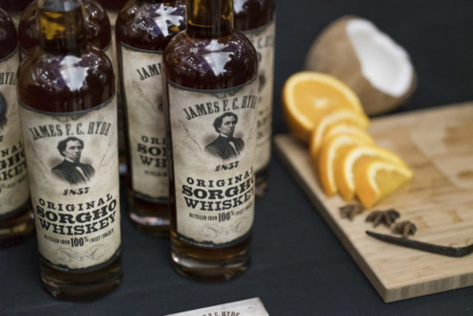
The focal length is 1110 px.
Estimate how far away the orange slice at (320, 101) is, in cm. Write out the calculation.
Endpoints: (283, 109), (363, 109)
Real span ≈ 8.0 cm
Span in pixels = 363 − 283 = 80 px
Depth = focal length × real span / span in pixels = 1110 × 8.0 / 80 = 111.0 cm
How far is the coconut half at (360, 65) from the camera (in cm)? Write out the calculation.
Endpoints: (320, 32), (409, 97)
Real span ≈ 11.6 cm
Span in pixels = √((409 − 320)² + (97 − 32)²) = 110 px
Depth = focal length × real span / span in pixels = 1110 × 11.6 / 110 = 117.1 cm
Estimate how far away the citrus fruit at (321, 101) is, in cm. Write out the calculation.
Endpoints: (282, 108), (363, 108)
Real span ≈ 8.0 cm
Span in pixels = 363 − 282 = 81 px
Depth = focal length × real span / span in pixels = 1110 × 8.0 / 81 = 109.6 cm
